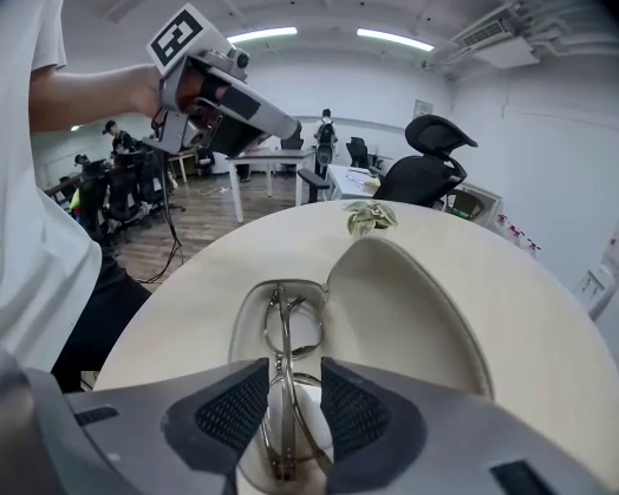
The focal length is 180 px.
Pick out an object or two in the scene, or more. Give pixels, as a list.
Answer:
- glasses (293, 321)

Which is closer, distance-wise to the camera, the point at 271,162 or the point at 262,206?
the point at 271,162

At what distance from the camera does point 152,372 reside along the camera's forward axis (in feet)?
0.33

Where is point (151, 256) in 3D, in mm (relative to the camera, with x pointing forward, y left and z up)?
(1470, 1634, -47)

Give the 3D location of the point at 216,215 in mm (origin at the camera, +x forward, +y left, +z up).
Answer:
(2282, 1264, 466)

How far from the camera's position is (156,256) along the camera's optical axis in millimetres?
1481

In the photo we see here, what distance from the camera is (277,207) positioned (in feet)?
8.60

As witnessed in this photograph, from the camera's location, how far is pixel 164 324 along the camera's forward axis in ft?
0.48

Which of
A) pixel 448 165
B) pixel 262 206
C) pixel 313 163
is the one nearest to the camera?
pixel 448 165

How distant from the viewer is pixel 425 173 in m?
0.54

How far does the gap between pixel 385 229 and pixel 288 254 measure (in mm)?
148

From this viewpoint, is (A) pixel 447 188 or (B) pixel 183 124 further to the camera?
(A) pixel 447 188

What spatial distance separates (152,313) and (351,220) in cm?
28.5

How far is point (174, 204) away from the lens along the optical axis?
2587 millimetres

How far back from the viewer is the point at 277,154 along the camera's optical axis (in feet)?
5.44

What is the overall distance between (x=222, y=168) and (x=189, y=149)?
16.206 feet

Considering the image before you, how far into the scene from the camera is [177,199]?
2.81m

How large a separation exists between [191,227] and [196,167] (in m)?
2.97
